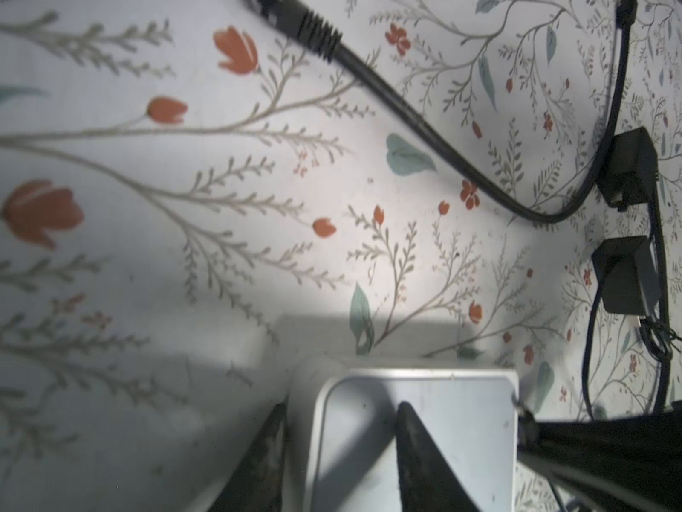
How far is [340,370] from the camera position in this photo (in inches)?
3.53

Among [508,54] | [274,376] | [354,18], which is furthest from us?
[508,54]

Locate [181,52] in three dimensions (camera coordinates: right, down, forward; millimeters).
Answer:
(-51, -61, 92)

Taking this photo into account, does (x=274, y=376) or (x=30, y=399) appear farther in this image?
(x=274, y=376)

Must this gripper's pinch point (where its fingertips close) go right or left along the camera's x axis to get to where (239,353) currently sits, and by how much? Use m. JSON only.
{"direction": "left", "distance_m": 0.033}

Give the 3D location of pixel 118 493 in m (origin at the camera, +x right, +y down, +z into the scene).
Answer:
(-0.061, 0.060, 0.078)

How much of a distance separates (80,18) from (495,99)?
0.195 metres

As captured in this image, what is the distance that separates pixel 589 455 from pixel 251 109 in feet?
0.613

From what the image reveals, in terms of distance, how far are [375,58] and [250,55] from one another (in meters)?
0.059

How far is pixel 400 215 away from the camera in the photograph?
0.133m

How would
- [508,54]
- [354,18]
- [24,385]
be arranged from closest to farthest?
[24,385] → [354,18] → [508,54]

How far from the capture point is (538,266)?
18.8 cm

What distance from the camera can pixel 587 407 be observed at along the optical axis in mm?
207

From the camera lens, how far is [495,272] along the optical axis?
16.5cm

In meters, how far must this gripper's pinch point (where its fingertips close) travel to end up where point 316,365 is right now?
0.018

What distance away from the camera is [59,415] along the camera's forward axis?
0.073 meters

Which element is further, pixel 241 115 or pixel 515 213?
pixel 515 213

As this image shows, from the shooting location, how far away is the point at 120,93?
0.083m

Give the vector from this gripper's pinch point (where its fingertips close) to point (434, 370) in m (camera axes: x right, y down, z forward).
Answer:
(0.035, -0.011, 0.013)

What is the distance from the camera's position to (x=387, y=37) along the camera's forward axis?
5.35 inches

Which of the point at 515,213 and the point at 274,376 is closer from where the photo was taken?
the point at 274,376

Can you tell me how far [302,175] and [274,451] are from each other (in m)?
0.084

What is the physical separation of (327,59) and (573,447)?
184 mm

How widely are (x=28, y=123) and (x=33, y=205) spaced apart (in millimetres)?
20

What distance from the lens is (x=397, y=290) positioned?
12.9cm

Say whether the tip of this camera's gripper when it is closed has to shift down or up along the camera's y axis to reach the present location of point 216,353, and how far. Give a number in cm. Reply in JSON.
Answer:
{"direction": "up", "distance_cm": 2.2}

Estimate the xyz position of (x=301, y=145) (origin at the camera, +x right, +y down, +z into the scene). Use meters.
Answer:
(-0.015, -0.040, 0.110)
